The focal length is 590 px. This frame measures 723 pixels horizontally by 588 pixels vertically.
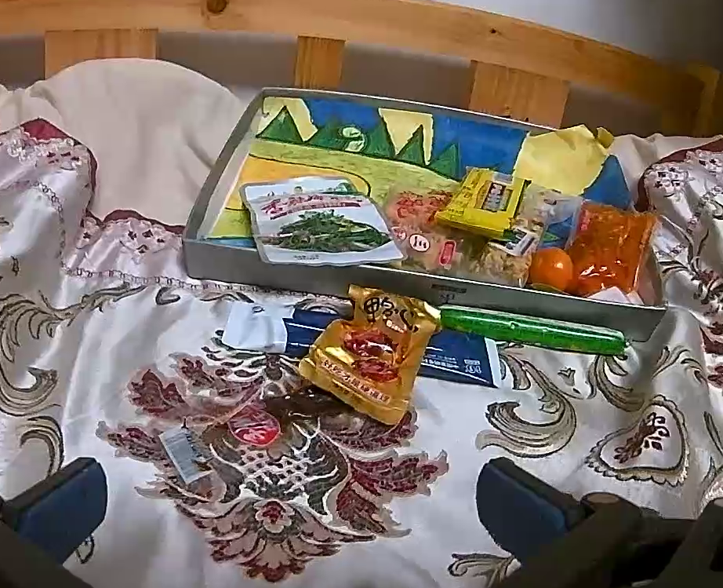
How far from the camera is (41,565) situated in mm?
66

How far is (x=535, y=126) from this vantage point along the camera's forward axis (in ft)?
1.784

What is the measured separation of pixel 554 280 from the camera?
1.293ft

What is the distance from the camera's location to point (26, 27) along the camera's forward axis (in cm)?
46.2

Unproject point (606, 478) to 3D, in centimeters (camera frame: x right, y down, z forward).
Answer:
(11.6, 8.3, 24.4)

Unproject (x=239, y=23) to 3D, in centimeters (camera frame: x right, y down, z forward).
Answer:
(-11.0, -26.1, 50.6)

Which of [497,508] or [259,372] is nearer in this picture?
[497,508]

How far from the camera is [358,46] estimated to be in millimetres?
550

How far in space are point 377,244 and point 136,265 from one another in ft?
0.562

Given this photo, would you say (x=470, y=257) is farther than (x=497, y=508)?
Yes

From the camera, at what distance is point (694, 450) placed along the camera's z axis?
0.255m

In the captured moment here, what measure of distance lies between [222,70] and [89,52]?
0.135m

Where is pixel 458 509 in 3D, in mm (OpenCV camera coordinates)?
(48, 101, 261)

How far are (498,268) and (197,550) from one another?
0.268 meters

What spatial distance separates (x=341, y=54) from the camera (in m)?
0.545

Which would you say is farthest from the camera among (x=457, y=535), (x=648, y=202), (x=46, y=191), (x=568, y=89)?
(x=568, y=89)

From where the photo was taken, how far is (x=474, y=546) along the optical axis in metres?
0.241

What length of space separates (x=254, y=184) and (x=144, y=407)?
248 mm

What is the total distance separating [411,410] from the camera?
0.313m

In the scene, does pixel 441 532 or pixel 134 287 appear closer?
pixel 441 532

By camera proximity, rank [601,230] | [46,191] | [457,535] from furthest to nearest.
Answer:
[601,230], [46,191], [457,535]

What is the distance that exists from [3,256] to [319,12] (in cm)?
37.6

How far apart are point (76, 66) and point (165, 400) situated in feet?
1.209
